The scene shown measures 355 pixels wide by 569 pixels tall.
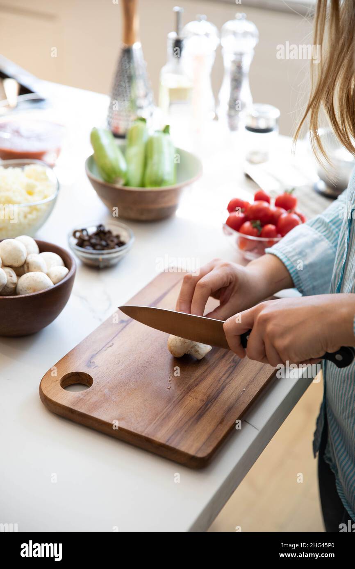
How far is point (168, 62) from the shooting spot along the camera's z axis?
168cm

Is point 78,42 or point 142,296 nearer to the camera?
point 142,296

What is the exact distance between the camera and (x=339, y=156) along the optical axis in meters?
1.42

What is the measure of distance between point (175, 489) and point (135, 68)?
4.17 ft

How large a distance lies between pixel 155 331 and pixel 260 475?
1055 mm

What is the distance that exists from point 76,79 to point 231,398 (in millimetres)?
3379

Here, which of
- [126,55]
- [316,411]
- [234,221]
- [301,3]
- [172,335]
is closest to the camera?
[172,335]

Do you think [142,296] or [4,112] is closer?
[142,296]

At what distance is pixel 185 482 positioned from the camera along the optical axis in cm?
72

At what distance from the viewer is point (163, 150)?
134cm

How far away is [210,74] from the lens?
3115 millimetres

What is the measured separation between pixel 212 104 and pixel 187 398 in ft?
4.05

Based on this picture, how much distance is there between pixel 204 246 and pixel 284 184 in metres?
0.38

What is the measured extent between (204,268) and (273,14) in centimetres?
234

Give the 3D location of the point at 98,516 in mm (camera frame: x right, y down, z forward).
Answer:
(-100, 295, 677)

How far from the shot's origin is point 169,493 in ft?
2.31

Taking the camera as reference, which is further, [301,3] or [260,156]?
[301,3]

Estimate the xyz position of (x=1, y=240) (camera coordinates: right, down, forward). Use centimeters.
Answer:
(-32, -8, 97)

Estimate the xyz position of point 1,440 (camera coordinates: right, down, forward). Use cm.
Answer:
(-25, 22, 77)

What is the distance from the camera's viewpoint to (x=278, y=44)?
2801 mm

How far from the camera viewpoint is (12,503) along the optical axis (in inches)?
27.1

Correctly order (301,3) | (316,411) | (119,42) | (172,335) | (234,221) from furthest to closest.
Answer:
1. (119,42)
2. (301,3)
3. (316,411)
4. (234,221)
5. (172,335)

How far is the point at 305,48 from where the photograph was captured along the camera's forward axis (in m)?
0.87
